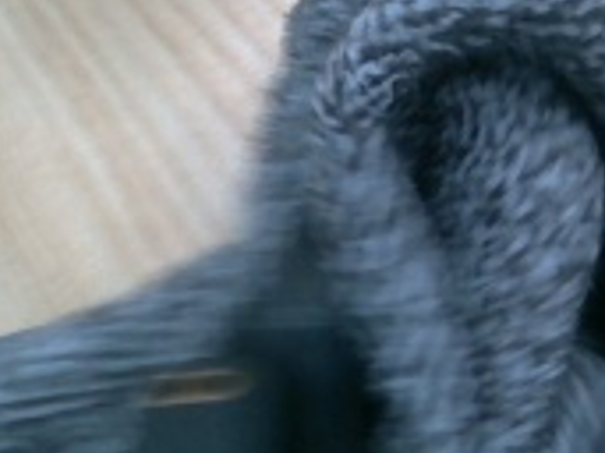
Operator: Which is closest to the camera between the spot at [249, 242] and the spot at [114, 12]?
Robot: The spot at [249, 242] is closest.
Operator: Quick one: depth of the spot at [475, 288]?
Robot: Maybe 8 cm.
Operator: How far away from the viewer does the spot at [454, 129] sit?
Robot: About 8 cm.
Operator: In this picture, how far from the camera is the spot at [447, 33]?
Robot: Roughly 8 cm from the viewpoint.
Operator: Tell me how far into the scene the spot at [228, 405] sits, measured from the camera.
Robot: It's about 7 cm away.
Operator: How far does the camera sit from the spot at [412, 291]?
Robot: I'd estimate 8 cm.
